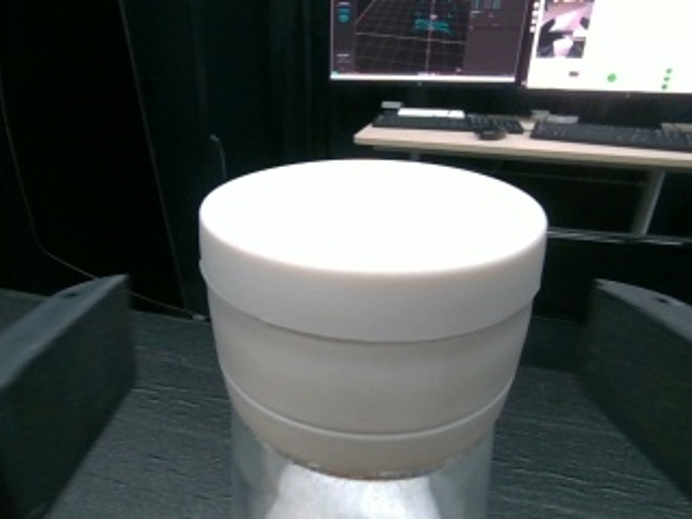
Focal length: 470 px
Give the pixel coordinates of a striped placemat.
can't see any striped placemat
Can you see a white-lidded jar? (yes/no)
yes
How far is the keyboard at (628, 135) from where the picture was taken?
136.9 cm
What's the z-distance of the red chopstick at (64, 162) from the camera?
not found
